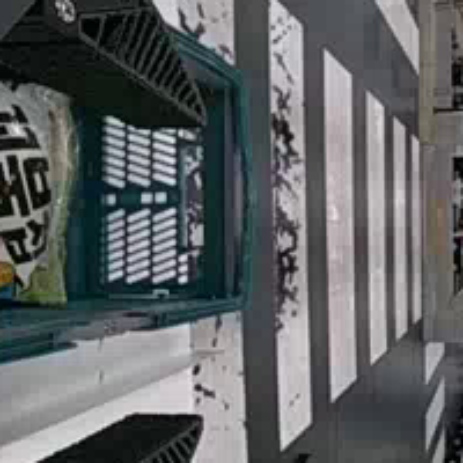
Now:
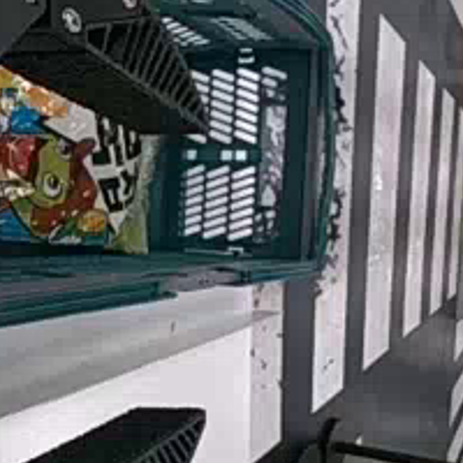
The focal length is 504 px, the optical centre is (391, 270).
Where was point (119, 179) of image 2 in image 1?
[25, 230]
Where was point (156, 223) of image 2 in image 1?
[75, 271]
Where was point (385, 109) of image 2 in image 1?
[336, 140]
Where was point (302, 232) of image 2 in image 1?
[225, 270]
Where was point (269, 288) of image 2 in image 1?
[225, 326]
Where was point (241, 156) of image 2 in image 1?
[161, 198]
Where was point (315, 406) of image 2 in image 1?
[284, 443]
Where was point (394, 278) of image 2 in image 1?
[357, 307]
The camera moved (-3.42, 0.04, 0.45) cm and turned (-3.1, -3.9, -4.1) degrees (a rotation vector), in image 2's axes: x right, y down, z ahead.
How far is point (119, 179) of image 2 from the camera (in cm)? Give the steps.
Same point in image 1: (25, 230)
Lens distortion: too large to triangulate
Estimated depth ≈ 36.2 cm
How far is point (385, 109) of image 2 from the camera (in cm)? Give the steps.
Same point in image 1: (336, 140)
Lens distortion: small
Corrected for the turn = (336, 140) rotated by (3.1, 3.9, 4.1) degrees = (380, 109)
Parallax in x = 380 − 385 = -5 px, too small to triangulate
Estimated depth ≈ 326.7 cm
